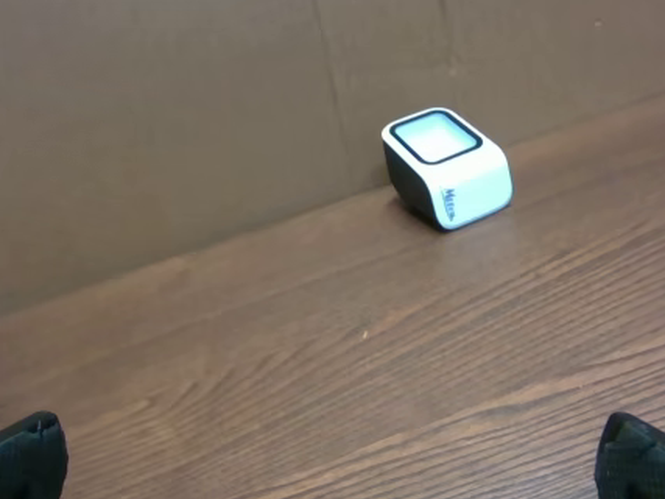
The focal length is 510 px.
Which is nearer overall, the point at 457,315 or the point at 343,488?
the point at 343,488

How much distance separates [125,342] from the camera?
47.3 centimetres

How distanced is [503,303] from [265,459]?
210mm

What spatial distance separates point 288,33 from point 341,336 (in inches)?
13.81

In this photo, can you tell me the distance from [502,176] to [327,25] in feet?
0.840

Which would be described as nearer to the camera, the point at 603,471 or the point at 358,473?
the point at 603,471

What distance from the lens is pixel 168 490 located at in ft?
1.012

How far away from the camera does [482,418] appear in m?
0.301

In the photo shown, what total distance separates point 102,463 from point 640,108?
736mm

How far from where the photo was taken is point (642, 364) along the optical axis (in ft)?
1.010

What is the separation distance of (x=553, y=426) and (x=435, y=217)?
9.97 inches

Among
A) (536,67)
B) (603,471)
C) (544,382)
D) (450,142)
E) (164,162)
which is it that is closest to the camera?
(603,471)

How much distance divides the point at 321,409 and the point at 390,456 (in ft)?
0.205

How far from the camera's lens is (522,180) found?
56.9cm

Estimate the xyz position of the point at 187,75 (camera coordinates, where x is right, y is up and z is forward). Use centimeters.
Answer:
(-16.0, 19.1, 55.8)

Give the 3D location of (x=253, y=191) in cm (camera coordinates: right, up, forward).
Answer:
(-9.8, 7.2, 62.6)

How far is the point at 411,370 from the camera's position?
350 mm

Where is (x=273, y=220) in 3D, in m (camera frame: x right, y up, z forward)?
(-0.076, 0.036, 0.645)

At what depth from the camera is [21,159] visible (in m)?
0.556

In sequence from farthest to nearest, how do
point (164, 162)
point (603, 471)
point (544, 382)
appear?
1. point (164, 162)
2. point (544, 382)
3. point (603, 471)

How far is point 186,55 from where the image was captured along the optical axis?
21.63 inches

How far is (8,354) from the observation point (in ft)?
1.665

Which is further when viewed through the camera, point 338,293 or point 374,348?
point 338,293
